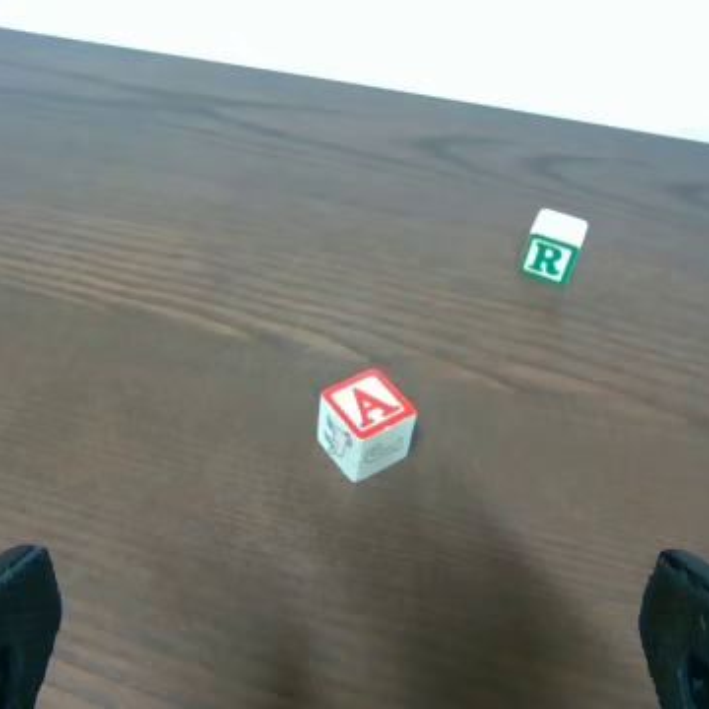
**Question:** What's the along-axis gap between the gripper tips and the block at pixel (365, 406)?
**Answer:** 15.7 centimetres.

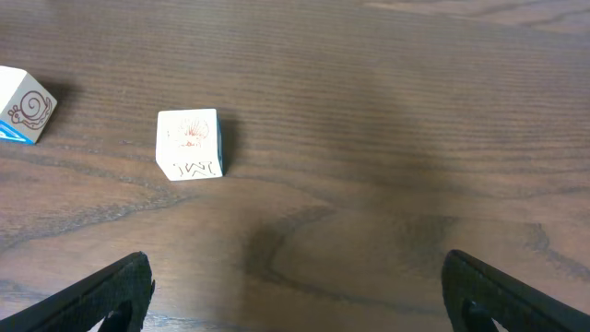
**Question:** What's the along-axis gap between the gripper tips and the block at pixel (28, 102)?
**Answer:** 8.6 centimetres.

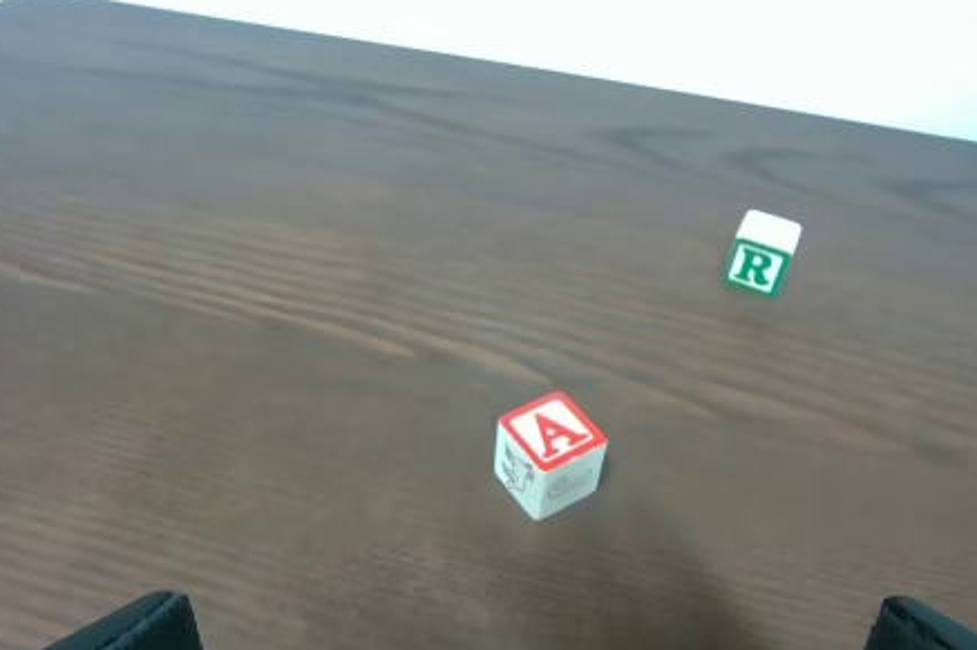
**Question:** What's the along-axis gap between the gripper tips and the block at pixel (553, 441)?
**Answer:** 15.4 centimetres.

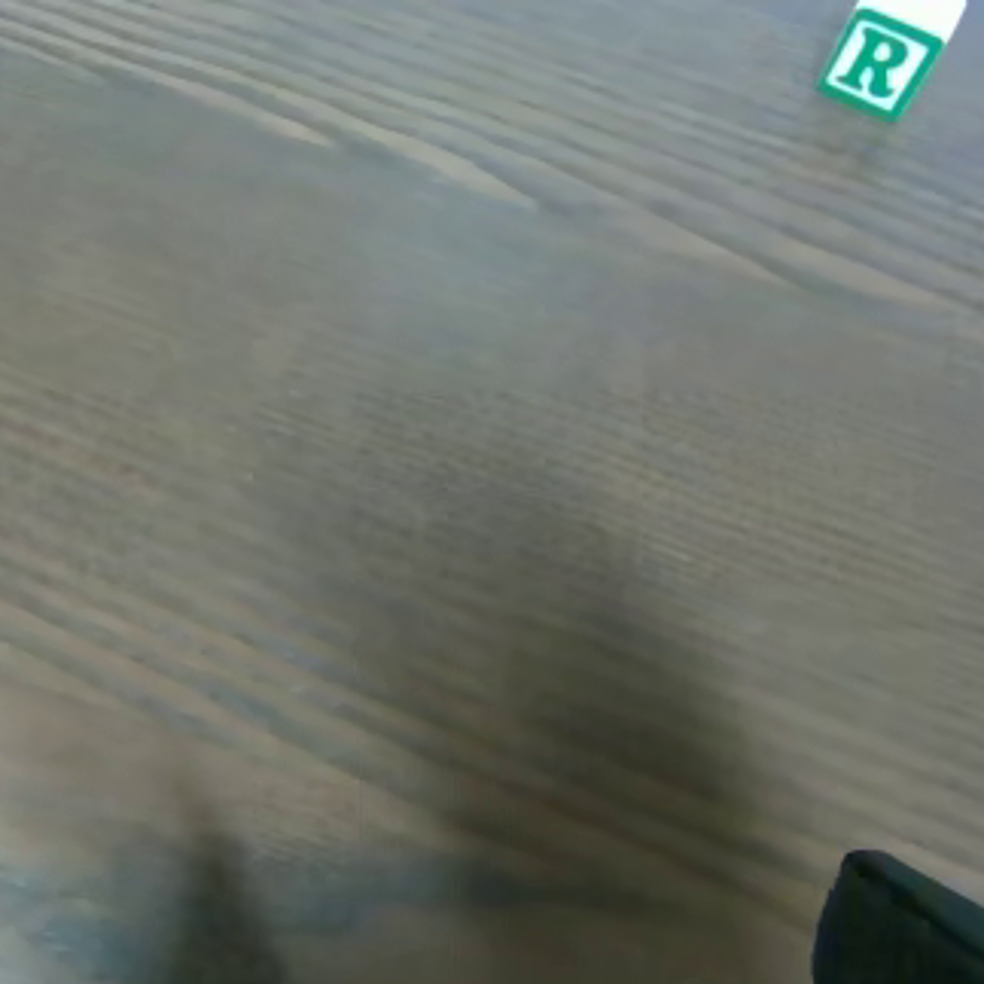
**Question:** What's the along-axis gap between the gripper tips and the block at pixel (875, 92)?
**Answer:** 29.0 centimetres.

